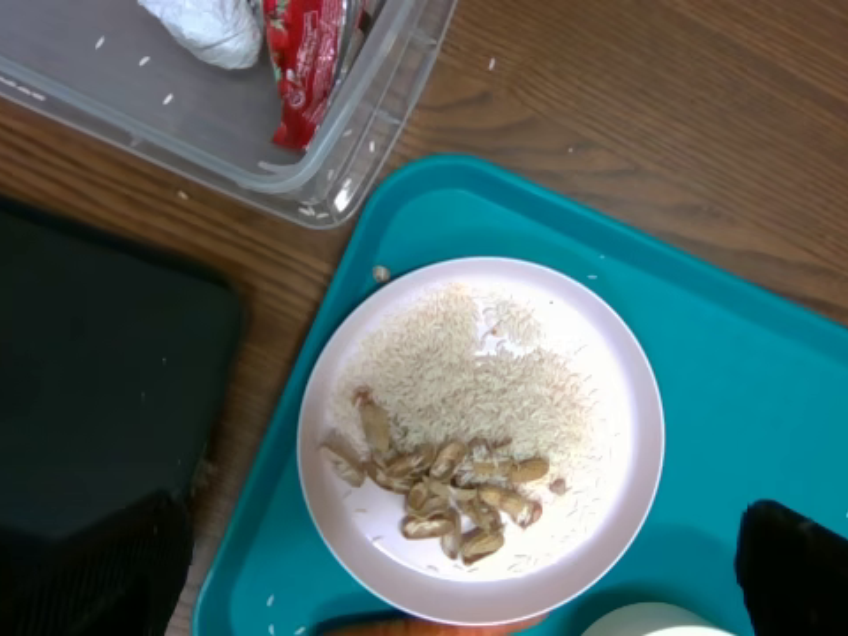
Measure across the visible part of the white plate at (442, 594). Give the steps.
Physical span ≈ 18.6 cm
Opposite edges: (297, 441), (663, 441)
Apparent span = 663 - 297 = 366 px
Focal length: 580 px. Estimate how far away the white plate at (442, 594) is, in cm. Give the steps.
Depth = focal length · physical span / apparent span = 580 · 18.6 / 366 = 29.5 cm
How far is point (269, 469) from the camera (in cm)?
28.7
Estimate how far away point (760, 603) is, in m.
0.089
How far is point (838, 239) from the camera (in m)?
0.333
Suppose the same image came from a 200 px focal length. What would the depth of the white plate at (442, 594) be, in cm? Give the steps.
Depth = focal length · physical span / apparent span = 200 · 18.6 / 366 = 10.2 cm
